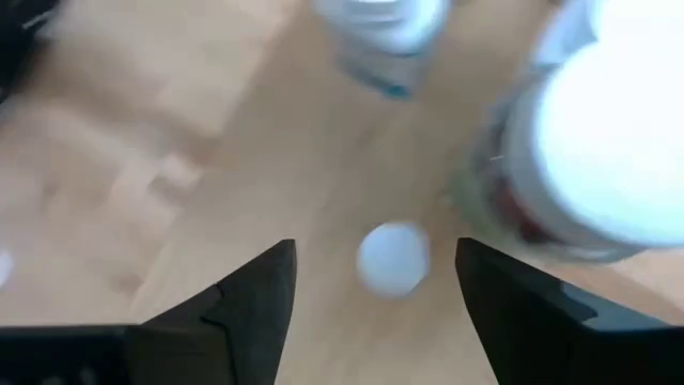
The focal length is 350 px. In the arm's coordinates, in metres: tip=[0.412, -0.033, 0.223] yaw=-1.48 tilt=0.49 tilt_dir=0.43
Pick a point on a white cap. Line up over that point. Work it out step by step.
White cap: pixel (594, 139)
Spot straight below the gripper: (394, 242)
Offset right in the picture ≈ 0.048 m
Offset up in the picture ≈ 0.026 m
Picture right, in the arm's axes = (cos(yaw), sin(yaw)) = (cos(-1.48), sin(-1.48)) = (0.091, -0.996)
Picture up, in the arm's axes = (-sin(yaw), cos(yaw)) = (0.996, 0.091)
Move = offset right × picture right + offset up × picture up = 0.048 × (0.091, -0.996) + 0.026 × (0.996, 0.091) = (0.030, -0.045) m
Goal = tip + move = (0.412, -0.033) + (0.030, -0.045) = (0.442, -0.078) m
Distance to move = √(0.030² + (-0.045)²) = 0.054 m
Already lined up (within 0.02 m)? 0.054 ≥ 0.02, so no
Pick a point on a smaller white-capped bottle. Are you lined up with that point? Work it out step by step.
Smaller white-capped bottle: pixel (388, 30)
Spot straight below the gripper: (394, 242)
Offset right in the picture ≈ 0.002 m
Offset up in the picture ≈ 0.083 m
Picture right, in the arm's axes = (cos(yaw), sin(yaw)) = (cos(-1.48), sin(-1.48)) = (0.091, -0.996)
Picture up, in the arm's axes = (-sin(yaw), cos(yaw)) = (0.996, 0.091)
Move = offset right × picture right + offset up × picture up = 0.002 × (0.091, -0.996) + 0.083 × (0.996, 0.091) = (0.083, 0.006) m
Goal = tip + move = (0.412, -0.033) + (0.083, 0.006) = (0.495, -0.027) m
Distance to move = √(0.083² + 0.006²) = 0.083 m
Lined up (within 0.02 m)? 0.083 ≥ 0.02, so no
